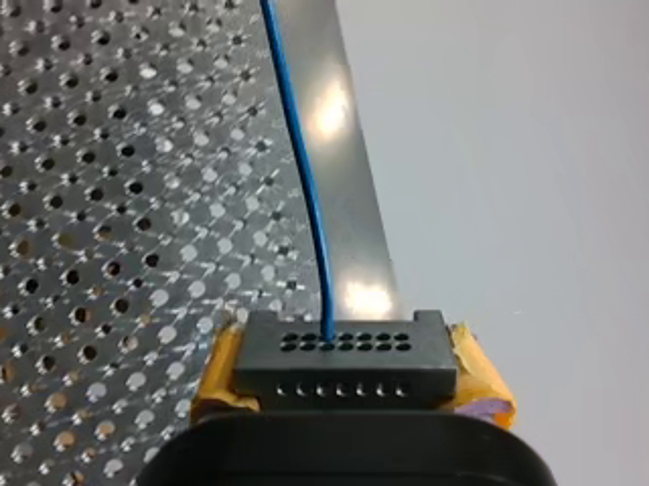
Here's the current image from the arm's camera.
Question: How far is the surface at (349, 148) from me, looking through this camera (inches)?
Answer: approximately 14.0 in

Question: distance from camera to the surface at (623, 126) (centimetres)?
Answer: approximately 112.4 cm

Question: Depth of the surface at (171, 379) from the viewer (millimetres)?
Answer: approximately 322 mm

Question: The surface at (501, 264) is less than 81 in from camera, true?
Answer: yes

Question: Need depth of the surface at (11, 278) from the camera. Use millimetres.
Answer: approximately 309 mm

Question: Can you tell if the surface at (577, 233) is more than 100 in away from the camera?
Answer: no

